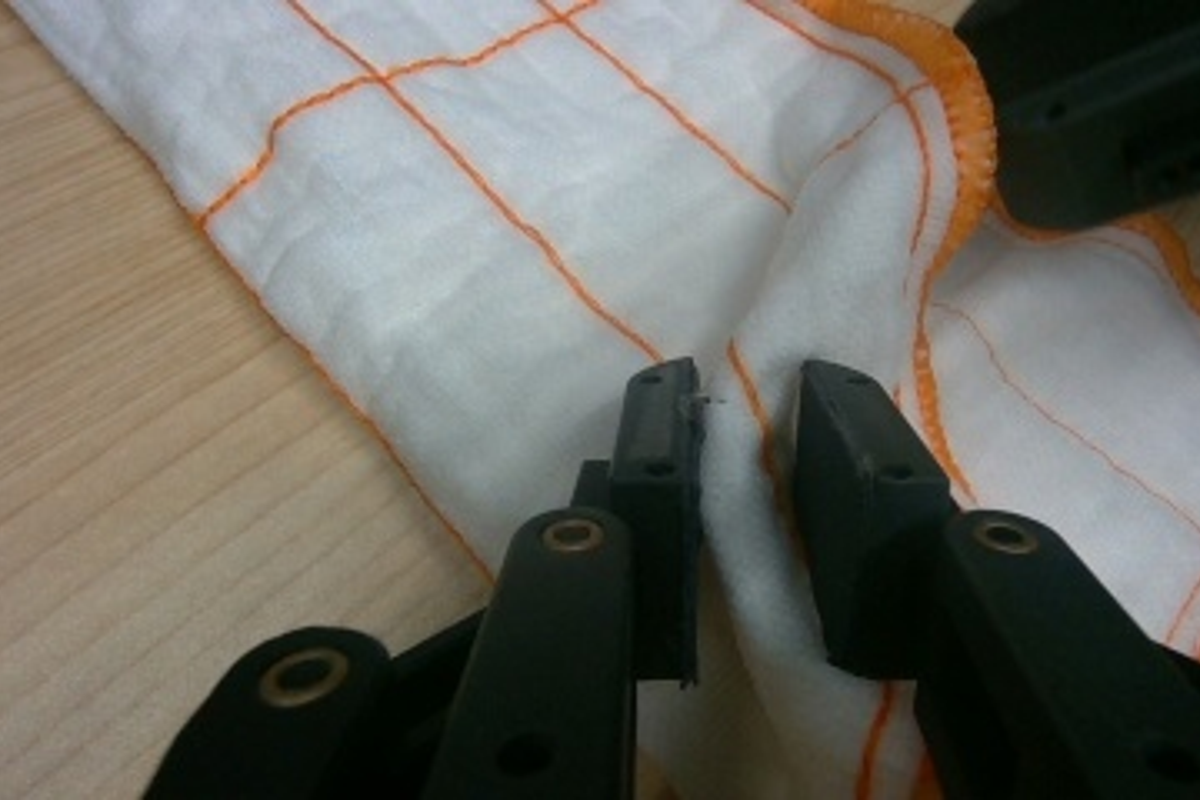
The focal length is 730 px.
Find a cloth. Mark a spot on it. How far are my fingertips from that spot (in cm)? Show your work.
Where the fingertips would meet: pixel (742, 448), depth ≈ 11.4 cm
Cloth: pixel (475, 201), depth ≈ 12.6 cm
Forward = object depth - fingertip depth = 12.6 - 11.4 = 1.2 cm
Right of the fingertips ≈ -4.6 cm
Down from the fingertips ≈ -4.2 cm
Straight-line distance = √(forward² + right² + down²) = √(1.2² + (-4.6)² + (-4.2)²) = 6.3 cm
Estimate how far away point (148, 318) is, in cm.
12.7
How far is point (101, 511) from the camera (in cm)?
11.2
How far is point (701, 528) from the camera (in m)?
0.088
